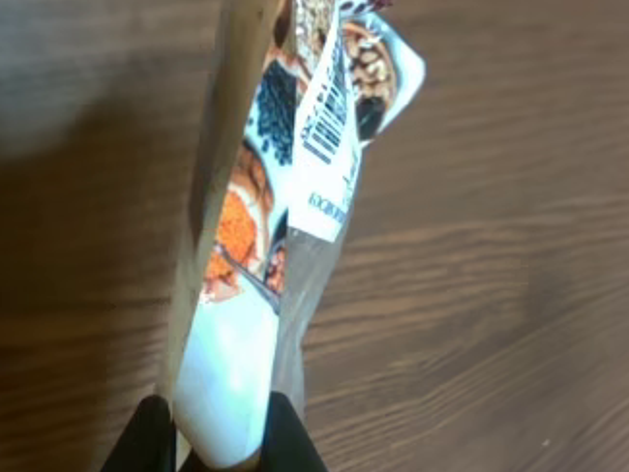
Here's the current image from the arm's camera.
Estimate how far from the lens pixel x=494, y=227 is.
40.7 cm
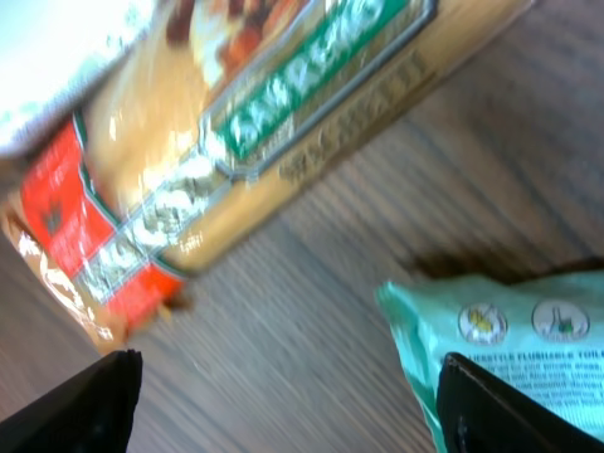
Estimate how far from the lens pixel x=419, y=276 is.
15.0 cm
